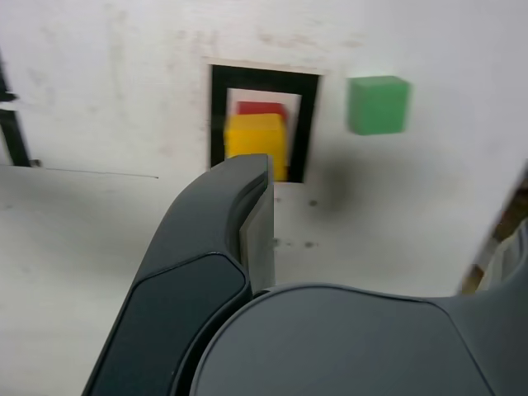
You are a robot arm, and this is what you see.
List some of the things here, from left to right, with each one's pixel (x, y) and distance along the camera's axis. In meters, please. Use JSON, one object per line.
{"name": "red cube", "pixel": [242, 107], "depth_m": 0.289}
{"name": "green cube", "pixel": [377, 105], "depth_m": 0.255}

